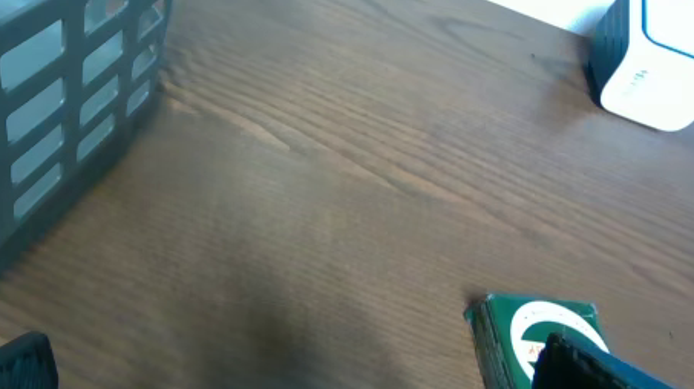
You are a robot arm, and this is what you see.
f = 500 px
Left or right: which way must the jaws travel to line up with the green box at <536, 316>? -> right
Question for the scene: gripper goes 20 cm ahead in its facing direction — is the green box at <536, 316> still beyond it? Write 1 for yes and 0 for no. -> 0
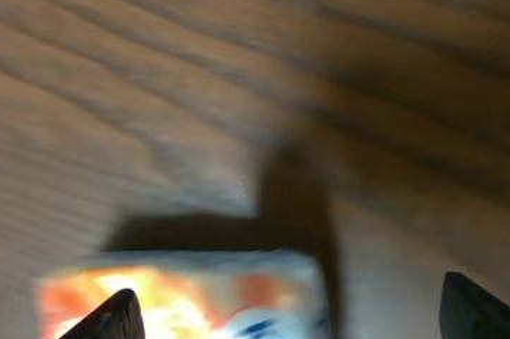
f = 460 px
Left or right: which way must the jaws travel to line up with the snack bag at <232, 305>? -> left
Question for the scene: gripper goes 4 cm ahead in its facing direction — is the snack bag at <232, 305> still beyond it? Write 1 for yes and 0 for no. -> 0
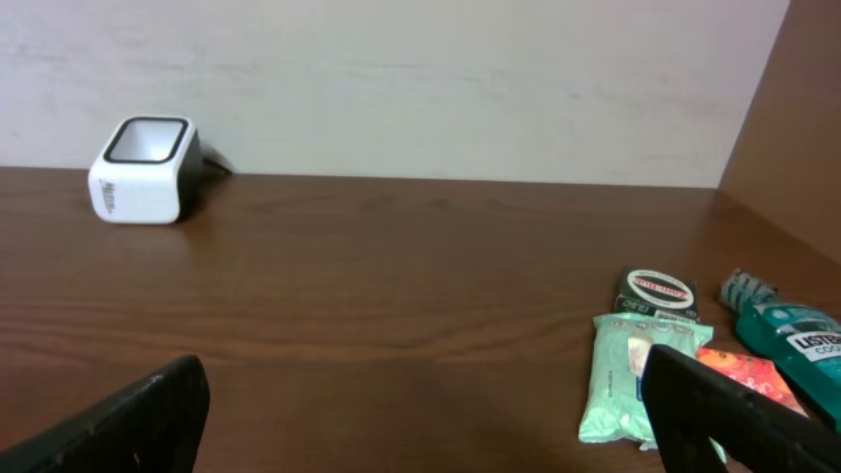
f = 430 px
Left or right: which way must the jaws travel to line up with the snack bag at <614, 421>? -> right
Question for the scene: gripper goes 6 cm ahead in its facing direction — is the snack bag at <614, 421> still beyond it? Write 1 for yes and 0 for no. -> 1
